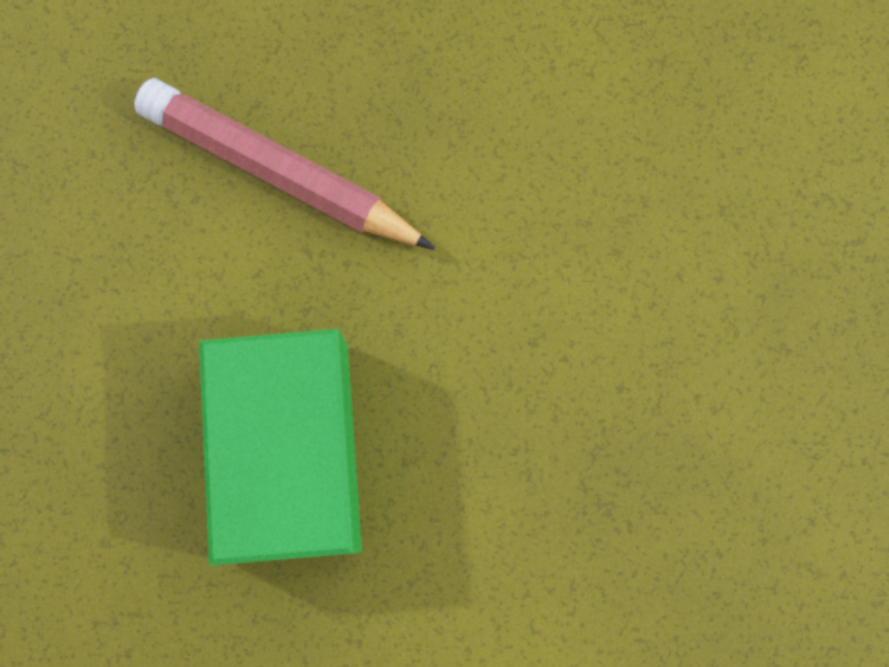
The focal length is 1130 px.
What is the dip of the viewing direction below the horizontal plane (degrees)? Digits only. 80
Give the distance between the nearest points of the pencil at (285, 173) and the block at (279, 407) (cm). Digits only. 2.9
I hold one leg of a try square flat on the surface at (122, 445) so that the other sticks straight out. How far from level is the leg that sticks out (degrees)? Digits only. 90
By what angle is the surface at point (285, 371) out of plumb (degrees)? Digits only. 90
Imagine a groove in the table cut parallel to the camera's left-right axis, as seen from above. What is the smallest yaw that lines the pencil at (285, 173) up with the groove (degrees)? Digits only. 29
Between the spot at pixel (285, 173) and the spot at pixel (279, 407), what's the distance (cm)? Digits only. 6.6
